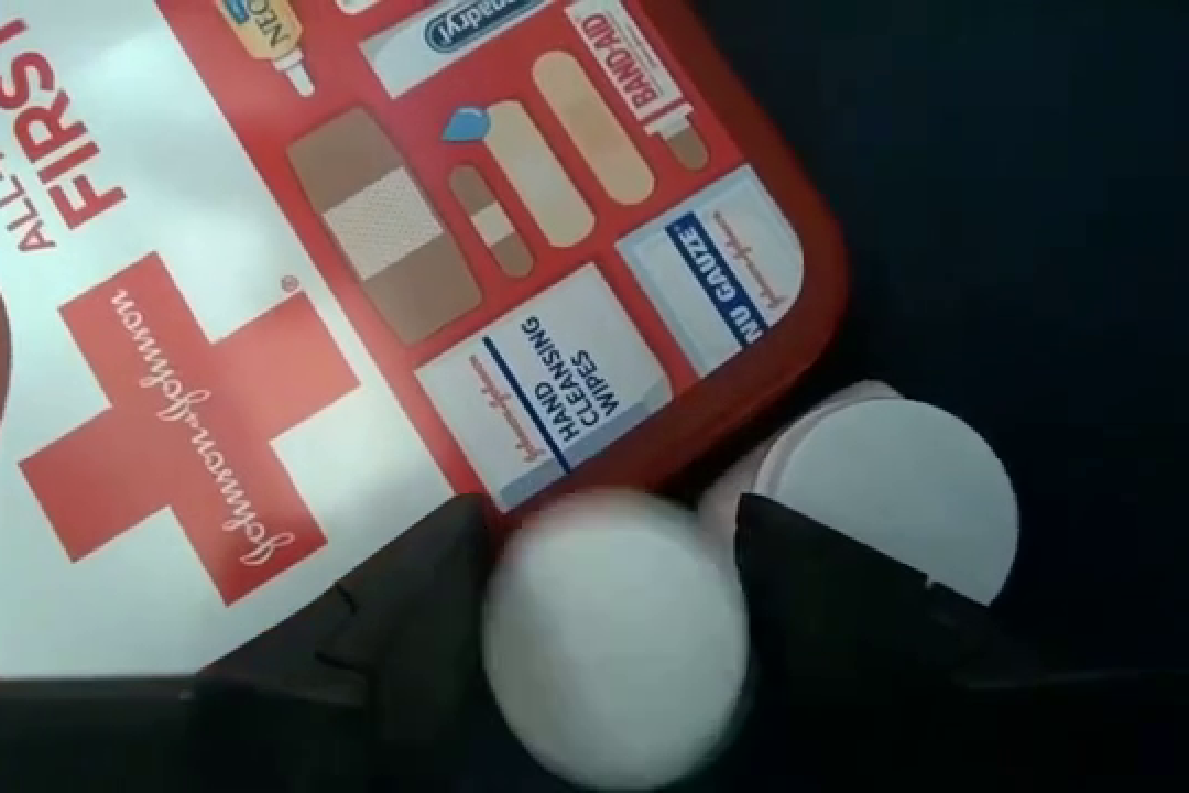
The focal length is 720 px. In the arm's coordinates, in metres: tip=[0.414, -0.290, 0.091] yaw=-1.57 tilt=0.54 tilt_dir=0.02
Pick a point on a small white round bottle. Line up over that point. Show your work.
Small white round bottle: pixel (619, 635)
Where the gripper would land: (624, 523)
Error right in the picture ≈ -0.002 m
Error up in the picture ≈ -0.015 m
Picture right, in the arm's axes = (cos(yaw), sin(yaw)) = (cos(-1.57), sin(-1.57)) = (0.001, -1.000)
Picture up, in the arm's axes = (-sin(yaw), cos(yaw)) = (1.000, 0.001)
Move = error right · picture right + error up · picture up = -0.002 · (0.001, -1.000) + (-0.015) · (1.000, 0.001) = (-0.015, 0.002) m
New position = tip + move = (0.414, -0.290) + (-0.015, 0.002) = (0.399, -0.288) m
Distance to move = √((-0.015)² + 0.002²) = 0.015 m
Lined up already (within 0.02 m)? 0.015 < 0.02, so yes
